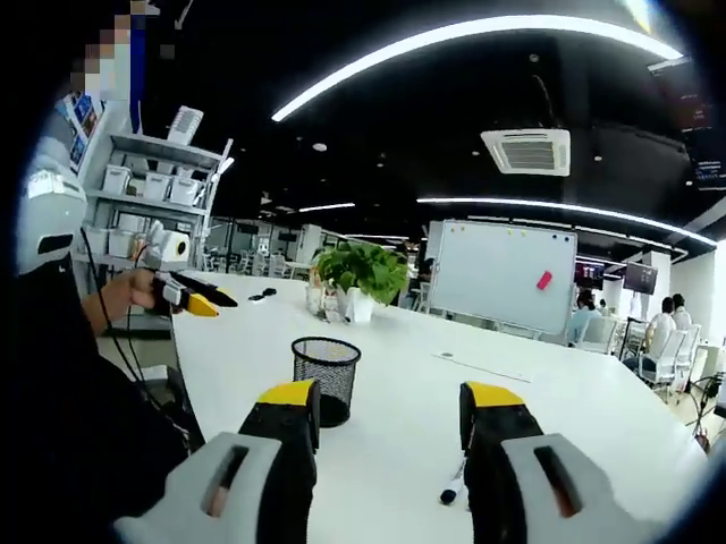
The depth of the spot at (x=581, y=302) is 212.9 centimetres.
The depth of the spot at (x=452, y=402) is 35.8 centimetres.
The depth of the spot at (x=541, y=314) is 113.8 centimetres.
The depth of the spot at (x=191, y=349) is 33.4 centimetres.
